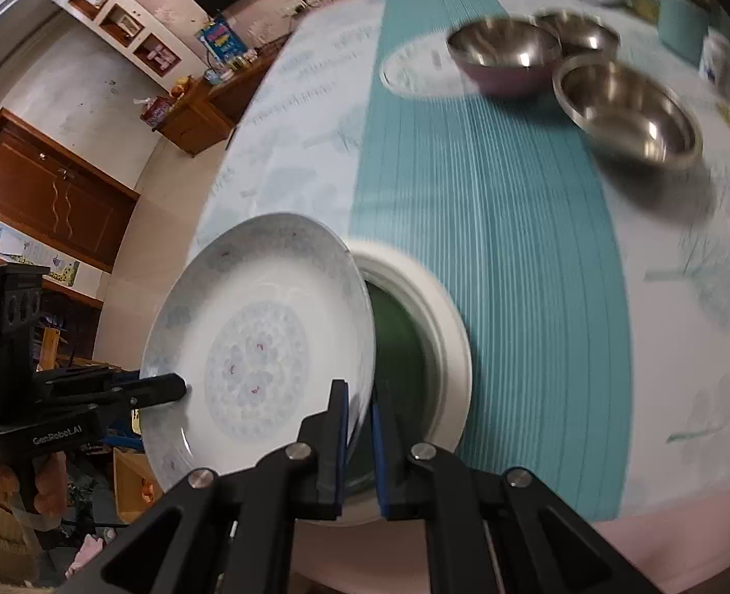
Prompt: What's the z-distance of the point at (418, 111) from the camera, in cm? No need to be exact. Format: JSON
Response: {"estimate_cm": 30}

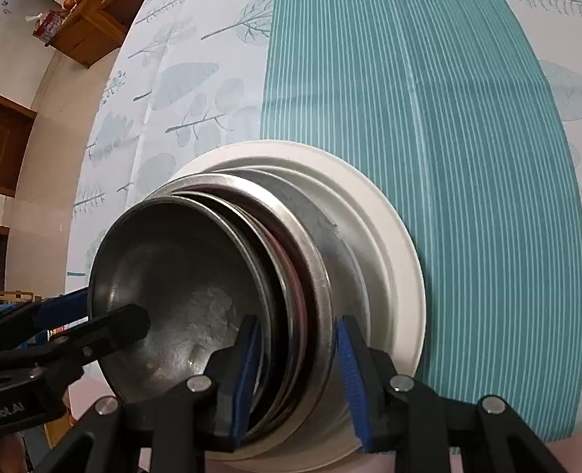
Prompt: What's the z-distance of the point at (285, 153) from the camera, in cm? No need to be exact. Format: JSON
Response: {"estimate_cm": 19}

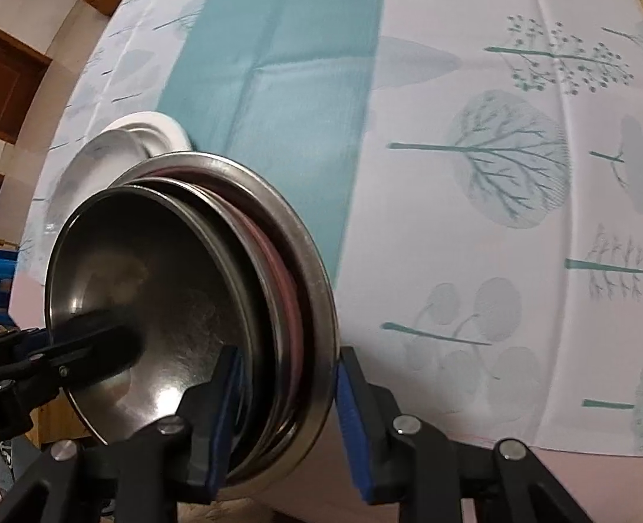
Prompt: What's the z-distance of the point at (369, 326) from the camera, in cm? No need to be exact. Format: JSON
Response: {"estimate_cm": 22}

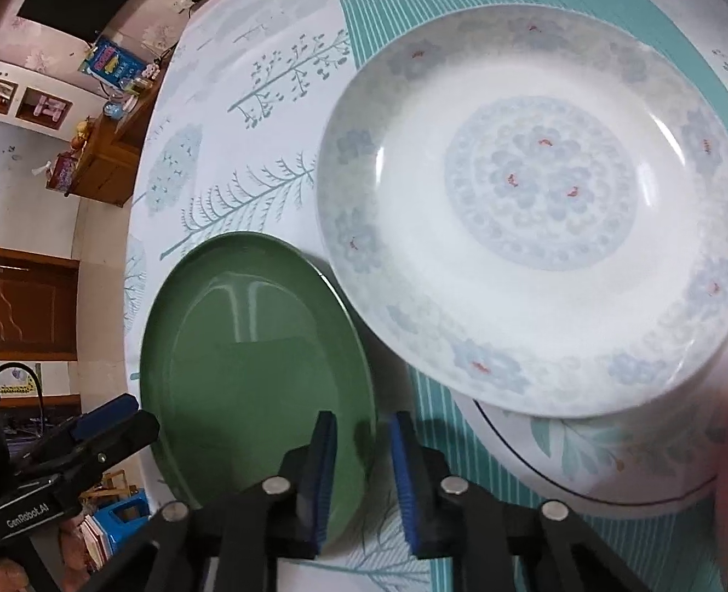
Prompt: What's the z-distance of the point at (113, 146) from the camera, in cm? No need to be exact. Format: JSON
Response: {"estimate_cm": 137}

